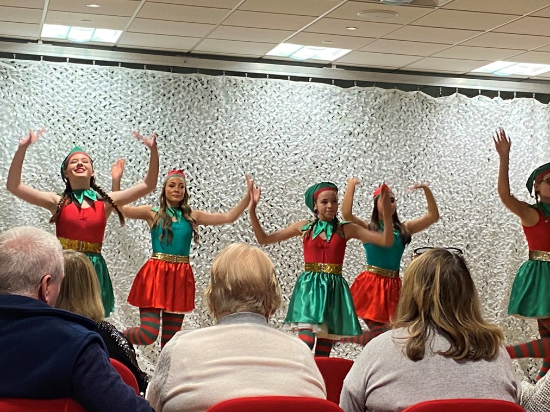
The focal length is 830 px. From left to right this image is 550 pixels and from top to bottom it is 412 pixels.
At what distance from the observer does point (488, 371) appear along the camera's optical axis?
2238mm

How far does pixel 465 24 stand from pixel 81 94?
9.74 ft

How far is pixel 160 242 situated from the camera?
5.79 metres

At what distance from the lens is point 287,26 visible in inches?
229

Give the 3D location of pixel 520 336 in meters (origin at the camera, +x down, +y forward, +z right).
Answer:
(1.20, 7.52, 2.25)

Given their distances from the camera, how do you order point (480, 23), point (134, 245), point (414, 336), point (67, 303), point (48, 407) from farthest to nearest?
point (134, 245) → point (480, 23) → point (67, 303) → point (414, 336) → point (48, 407)

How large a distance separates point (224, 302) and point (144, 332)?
11.4 feet

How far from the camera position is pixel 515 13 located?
17.2 feet

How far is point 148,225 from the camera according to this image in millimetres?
6127

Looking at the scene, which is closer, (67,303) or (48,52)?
(67,303)

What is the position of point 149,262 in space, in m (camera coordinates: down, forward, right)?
(0.40, 5.81, -0.88)

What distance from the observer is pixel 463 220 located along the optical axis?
24.4ft

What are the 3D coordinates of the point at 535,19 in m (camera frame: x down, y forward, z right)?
(-1.22, 5.37, 1.70)

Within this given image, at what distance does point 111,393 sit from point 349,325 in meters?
3.80

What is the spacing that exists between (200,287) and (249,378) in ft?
15.1

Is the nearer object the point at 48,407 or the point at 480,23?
the point at 48,407

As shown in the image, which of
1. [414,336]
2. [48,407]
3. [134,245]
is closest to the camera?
[48,407]

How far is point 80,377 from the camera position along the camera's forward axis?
1.88m

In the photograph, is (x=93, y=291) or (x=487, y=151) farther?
(x=487, y=151)

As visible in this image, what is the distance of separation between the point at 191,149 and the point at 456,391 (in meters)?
4.80

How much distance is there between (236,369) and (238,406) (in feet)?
0.76

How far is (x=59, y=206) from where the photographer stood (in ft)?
17.8

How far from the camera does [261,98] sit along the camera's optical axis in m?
6.94
